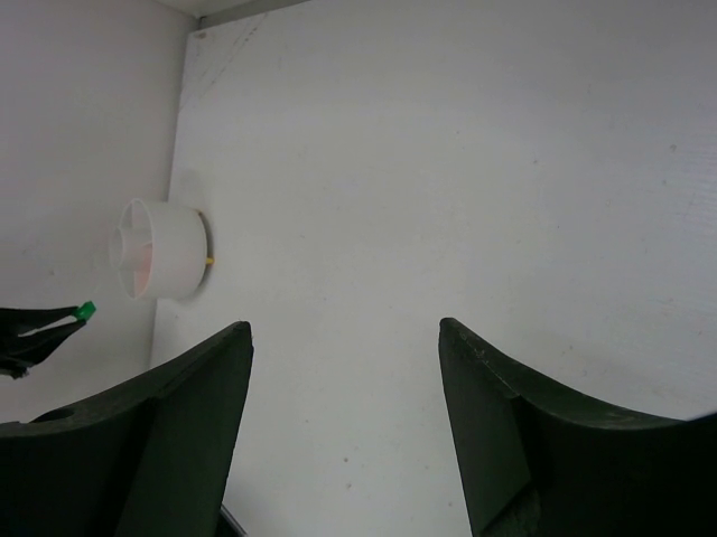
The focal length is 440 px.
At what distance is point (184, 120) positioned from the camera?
74.5 centimetres

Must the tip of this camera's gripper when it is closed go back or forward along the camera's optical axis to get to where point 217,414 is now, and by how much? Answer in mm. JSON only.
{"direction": "back", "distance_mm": 37}

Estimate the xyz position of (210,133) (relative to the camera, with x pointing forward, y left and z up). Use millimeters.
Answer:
(681, 233, 214)

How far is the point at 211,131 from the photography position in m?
0.679

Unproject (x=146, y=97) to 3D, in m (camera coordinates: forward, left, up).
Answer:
(0.730, 0.357, 0.290)

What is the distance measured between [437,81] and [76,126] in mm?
583

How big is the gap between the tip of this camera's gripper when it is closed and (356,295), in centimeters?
30.9

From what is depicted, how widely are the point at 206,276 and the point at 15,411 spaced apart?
15.79 inches

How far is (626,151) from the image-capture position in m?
0.287

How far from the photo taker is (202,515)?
0.101m

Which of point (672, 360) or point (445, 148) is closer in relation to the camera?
point (672, 360)

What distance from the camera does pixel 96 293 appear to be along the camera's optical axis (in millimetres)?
759

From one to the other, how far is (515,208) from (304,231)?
0.845ft

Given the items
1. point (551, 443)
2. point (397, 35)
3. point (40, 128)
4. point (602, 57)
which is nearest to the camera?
point (551, 443)

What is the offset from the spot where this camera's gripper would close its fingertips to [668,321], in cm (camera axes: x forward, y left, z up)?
(12.2, -19.5, -1.2)

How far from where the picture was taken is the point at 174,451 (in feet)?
0.285

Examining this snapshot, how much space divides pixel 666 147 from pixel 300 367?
1.339 ft

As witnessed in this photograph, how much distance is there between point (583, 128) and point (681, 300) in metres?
0.130

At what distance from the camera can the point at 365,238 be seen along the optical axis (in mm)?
450

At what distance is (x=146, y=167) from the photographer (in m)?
0.760

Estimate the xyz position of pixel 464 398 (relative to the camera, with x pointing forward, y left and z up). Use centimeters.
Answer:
(11.3, -2.6, -3.3)

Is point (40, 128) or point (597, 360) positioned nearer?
point (597, 360)

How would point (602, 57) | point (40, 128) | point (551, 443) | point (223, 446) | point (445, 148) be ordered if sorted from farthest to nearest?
1. point (40, 128)
2. point (445, 148)
3. point (602, 57)
4. point (223, 446)
5. point (551, 443)

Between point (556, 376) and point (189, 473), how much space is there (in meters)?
0.287

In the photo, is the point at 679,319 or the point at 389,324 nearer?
the point at 679,319

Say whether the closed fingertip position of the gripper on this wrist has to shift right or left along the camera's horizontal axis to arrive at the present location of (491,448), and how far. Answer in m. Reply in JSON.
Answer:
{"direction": "right", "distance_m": 0.032}

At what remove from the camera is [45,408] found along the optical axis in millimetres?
752
